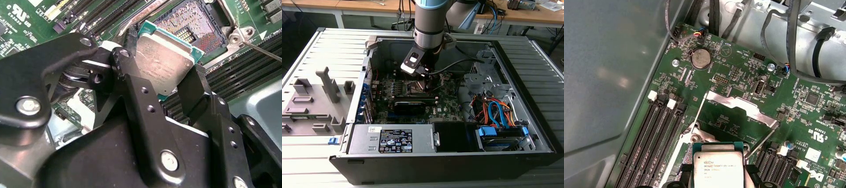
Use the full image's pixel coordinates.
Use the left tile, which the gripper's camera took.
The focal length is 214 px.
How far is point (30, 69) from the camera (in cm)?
7.3
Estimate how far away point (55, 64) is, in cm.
8.2
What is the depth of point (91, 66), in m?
0.107
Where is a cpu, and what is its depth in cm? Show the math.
Position in the image: (165, 58)
Endpoints: (137, 38), (183, 77)
Apparent size = √((183 - 137)² + (77 - 38)²) = 60 px
Actual size ≈ 4.2 cm
Distance = focal length × actual size / apparent size = 214 × 4.2 / 60 = 15.0 cm
